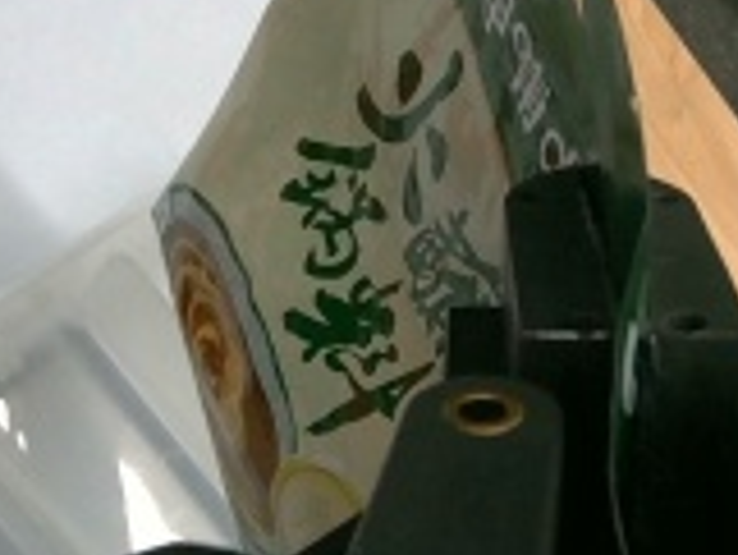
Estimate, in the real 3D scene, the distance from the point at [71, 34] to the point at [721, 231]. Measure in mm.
A straight line from the point at [71, 34] to the point at [721, 231] would be 286 mm long.

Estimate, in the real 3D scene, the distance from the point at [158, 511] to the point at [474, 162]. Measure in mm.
A straight line from the point at [158, 511] to the point at [474, 162] would be 207 mm long.

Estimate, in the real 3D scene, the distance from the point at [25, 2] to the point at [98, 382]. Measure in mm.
A straight line from the point at [25, 2] to the point at [98, 382] would be 122 mm long.

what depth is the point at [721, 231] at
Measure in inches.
The estimated depth of the point at [721, 231] from the camera is 17.4 in.

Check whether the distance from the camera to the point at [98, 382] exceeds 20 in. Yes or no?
No.

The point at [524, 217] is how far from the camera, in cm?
The point at [524, 217] has a depth from the camera of 9.5 cm.

